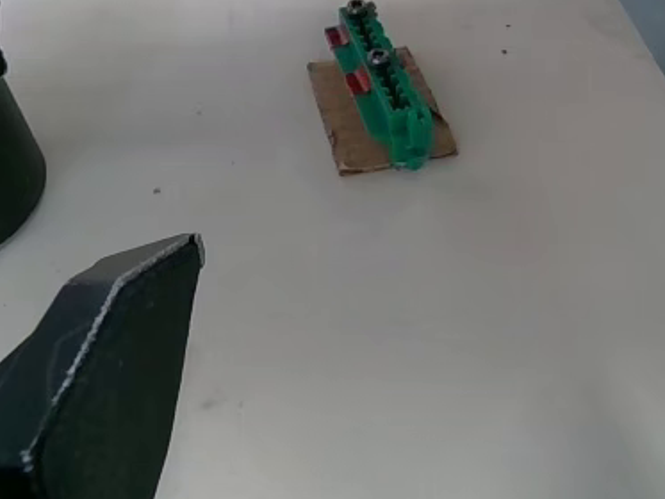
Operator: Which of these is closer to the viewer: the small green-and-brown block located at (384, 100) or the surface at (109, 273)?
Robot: The surface at (109, 273) is in front.
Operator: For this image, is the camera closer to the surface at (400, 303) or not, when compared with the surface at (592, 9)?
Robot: Yes.
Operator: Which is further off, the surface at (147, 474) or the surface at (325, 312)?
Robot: The surface at (325, 312) is more distant.
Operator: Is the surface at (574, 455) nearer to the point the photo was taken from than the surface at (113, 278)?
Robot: No.
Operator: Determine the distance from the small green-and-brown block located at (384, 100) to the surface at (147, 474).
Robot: Estimated: 98 mm.
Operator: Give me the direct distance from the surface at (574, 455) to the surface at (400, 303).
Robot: Roughly 43 mm.
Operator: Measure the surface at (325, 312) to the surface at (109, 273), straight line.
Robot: approx 65 mm
